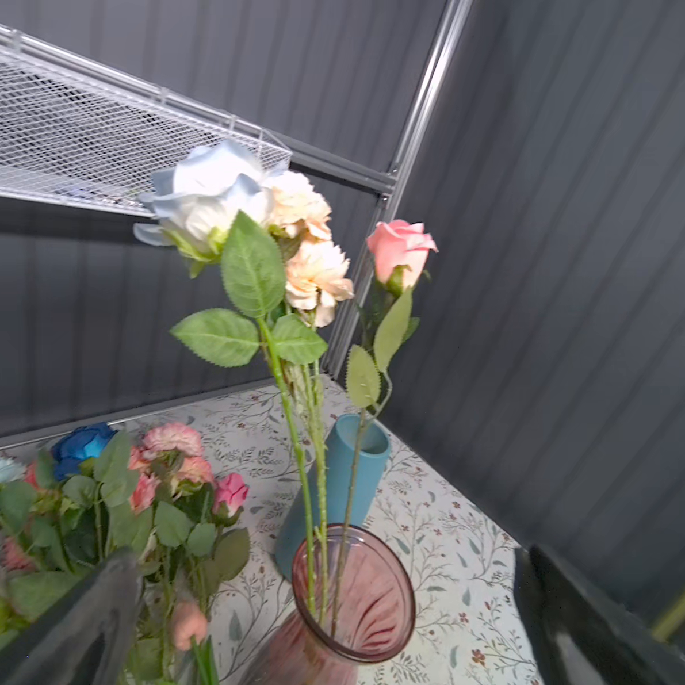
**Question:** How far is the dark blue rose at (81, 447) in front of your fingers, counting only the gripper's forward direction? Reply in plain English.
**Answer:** Looking down the gripper's axis, the fingertips are behind the dark blue rose at (81, 447) by 255mm.

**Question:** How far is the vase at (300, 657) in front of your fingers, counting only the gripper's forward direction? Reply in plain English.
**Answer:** Looking down the gripper's axis, the fingertips are behind the vase at (300, 657) by 103mm.

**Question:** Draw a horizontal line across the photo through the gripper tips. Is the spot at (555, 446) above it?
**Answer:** Yes.

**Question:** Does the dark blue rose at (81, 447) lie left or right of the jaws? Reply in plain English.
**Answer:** To bring the tool in line with the dark blue rose at (81, 447), nudge it left.

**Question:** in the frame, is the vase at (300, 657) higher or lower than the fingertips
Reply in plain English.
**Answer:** The vase at (300, 657) is lower in the frame.

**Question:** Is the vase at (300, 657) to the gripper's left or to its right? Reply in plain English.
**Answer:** Relative to my fingers, the vase at (300, 657) is on my left.

